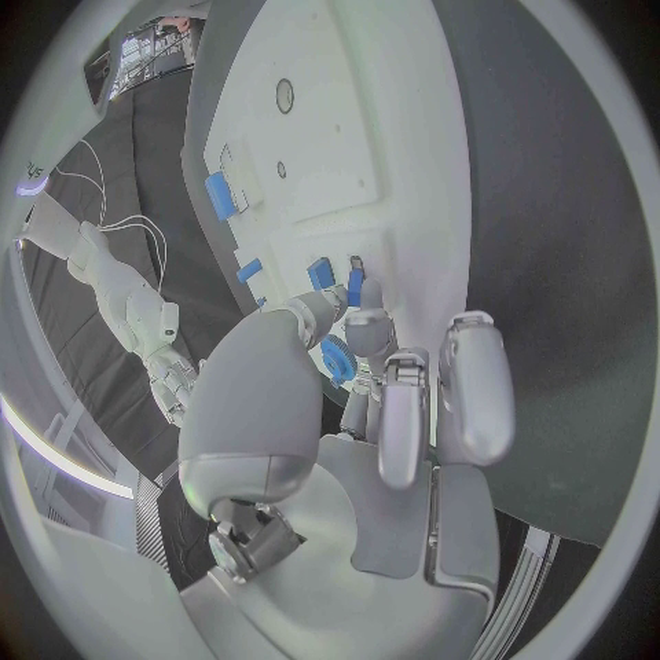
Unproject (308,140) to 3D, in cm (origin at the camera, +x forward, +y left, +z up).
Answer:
(10.4, 1.8, 10.8)

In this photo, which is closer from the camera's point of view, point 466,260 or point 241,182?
point 466,260

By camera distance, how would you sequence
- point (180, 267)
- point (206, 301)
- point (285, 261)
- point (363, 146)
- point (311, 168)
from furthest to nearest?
point (206, 301) → point (180, 267) → point (285, 261) → point (311, 168) → point (363, 146)

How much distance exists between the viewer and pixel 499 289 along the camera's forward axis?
0.080 m

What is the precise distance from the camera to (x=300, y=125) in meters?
0.101

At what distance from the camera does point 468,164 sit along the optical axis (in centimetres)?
6.1

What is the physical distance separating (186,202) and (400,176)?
1170 mm

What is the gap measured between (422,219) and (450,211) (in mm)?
17

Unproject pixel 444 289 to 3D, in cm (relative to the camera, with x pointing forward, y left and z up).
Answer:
(10.4, -7.0, 2.2)

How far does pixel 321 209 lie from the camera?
0.132 meters

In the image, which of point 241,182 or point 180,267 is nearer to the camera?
point 241,182

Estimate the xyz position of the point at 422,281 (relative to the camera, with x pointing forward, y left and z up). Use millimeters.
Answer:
(113, -59, 27)

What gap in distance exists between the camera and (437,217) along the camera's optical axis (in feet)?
0.280

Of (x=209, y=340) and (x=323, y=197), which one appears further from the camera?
(x=209, y=340)

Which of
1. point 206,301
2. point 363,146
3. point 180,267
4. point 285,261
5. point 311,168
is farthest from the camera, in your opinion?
point 206,301

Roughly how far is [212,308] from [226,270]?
2.086 feet

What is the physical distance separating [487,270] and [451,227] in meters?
0.029

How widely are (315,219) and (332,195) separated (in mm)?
37

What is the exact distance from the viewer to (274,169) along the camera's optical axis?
14.3 centimetres

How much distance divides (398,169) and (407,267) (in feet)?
0.166

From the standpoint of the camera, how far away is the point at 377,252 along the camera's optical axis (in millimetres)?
118

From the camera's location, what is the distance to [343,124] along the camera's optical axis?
8.3 centimetres

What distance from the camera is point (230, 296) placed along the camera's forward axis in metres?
1.105
